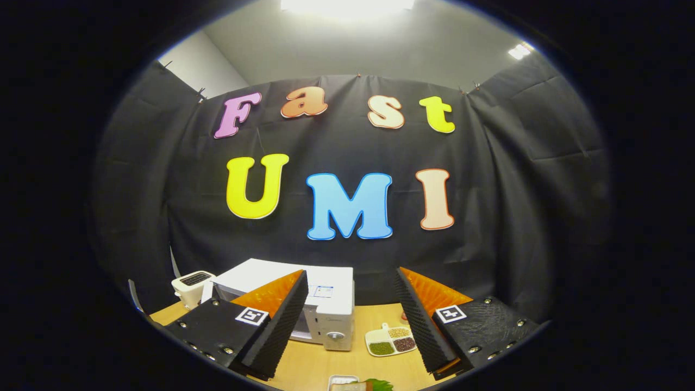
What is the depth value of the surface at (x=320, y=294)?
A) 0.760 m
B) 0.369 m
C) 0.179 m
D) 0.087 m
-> B
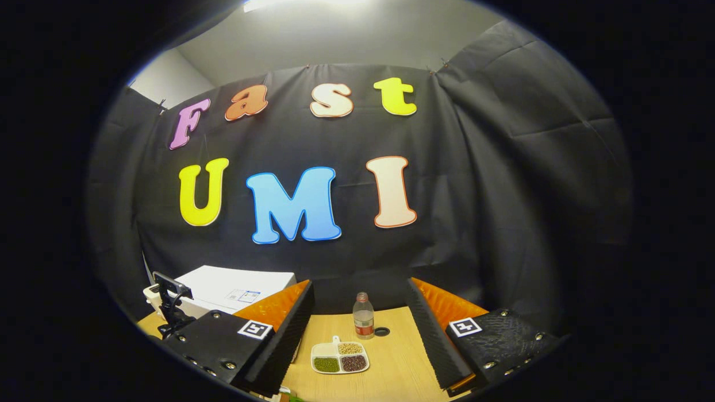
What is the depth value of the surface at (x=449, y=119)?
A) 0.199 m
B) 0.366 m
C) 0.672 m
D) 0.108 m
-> C
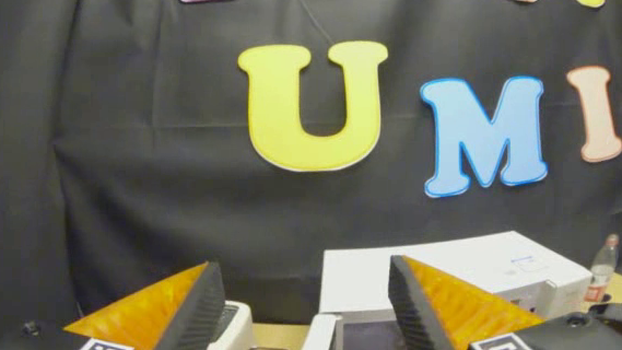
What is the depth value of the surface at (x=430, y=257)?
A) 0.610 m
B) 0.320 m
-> A
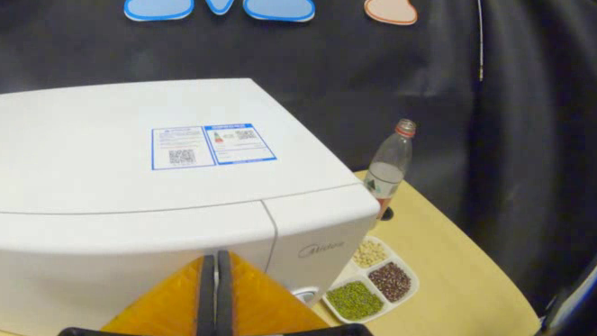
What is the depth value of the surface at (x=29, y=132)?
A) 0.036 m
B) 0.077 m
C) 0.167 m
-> C
